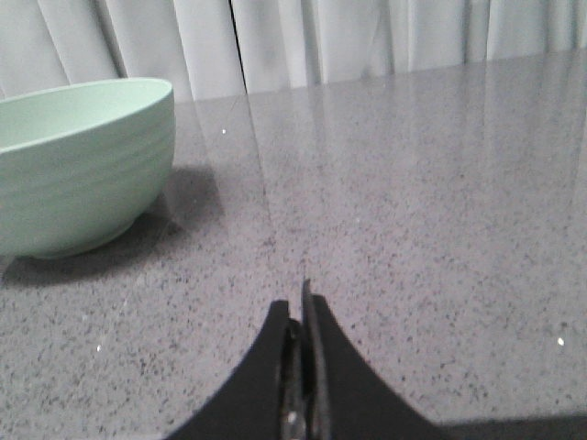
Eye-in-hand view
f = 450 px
left-right and up-down from the gripper's centerline to the bowl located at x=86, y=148 - 123 millimetres left, 11 millimetres up.
the bowl along-axis distance ahead of gripper - 162 millimetres.
